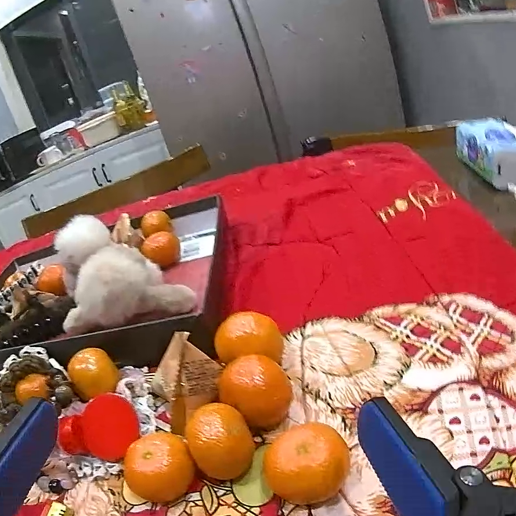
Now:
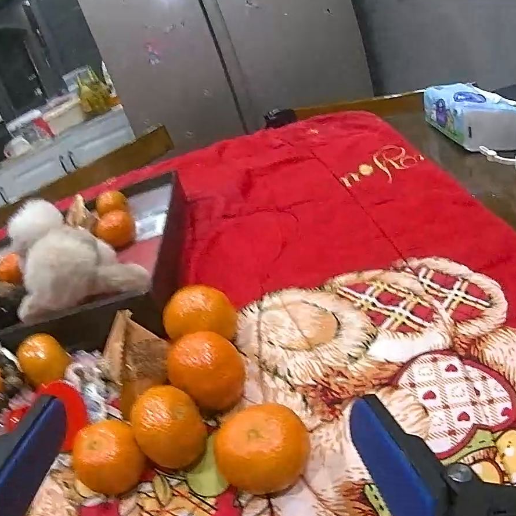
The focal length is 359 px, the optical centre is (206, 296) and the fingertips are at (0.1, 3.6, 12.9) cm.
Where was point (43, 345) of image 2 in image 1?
[94, 357]
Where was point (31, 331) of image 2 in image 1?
[80, 343]
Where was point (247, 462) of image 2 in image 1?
[295, 475]
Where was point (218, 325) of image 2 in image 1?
[268, 349]
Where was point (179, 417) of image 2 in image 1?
[234, 432]
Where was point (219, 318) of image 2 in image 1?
[269, 343]
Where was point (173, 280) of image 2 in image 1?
[219, 302]
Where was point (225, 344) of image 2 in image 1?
[275, 367]
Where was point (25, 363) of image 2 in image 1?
[75, 374]
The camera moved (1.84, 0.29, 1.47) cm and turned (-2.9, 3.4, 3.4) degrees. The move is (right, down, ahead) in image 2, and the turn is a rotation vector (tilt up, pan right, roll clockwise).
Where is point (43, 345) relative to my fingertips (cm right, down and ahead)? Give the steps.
Match in image 1: (94, 357)
Lens distortion: too large to triangulate
Depth by eye ≈ 20.4 cm
Right of the camera ≈ -10.1 cm
Down from the camera ≈ 3.0 cm
From the fingertips = (right, down, depth) - fingertips = (-10.1, 3.0, 20.4) - (0.1, 3.6, 12.9) = (-10.2, -0.6, 7.5) cm
Between the fingers? no
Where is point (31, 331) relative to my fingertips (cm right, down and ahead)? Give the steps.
Match in image 1: (80, 343)
Lens distortion: too large to triangulate
Depth by eye ≈ 22.6 cm
Right of the camera ≈ -12.1 cm
Down from the camera ≈ 2.4 cm
From the fingertips = (right, down, depth) - fingertips = (-12.1, 2.4, 22.6) - (0.1, 3.6, 12.9) = (-12.2, -1.2, 9.7) cm
Between the fingers? no
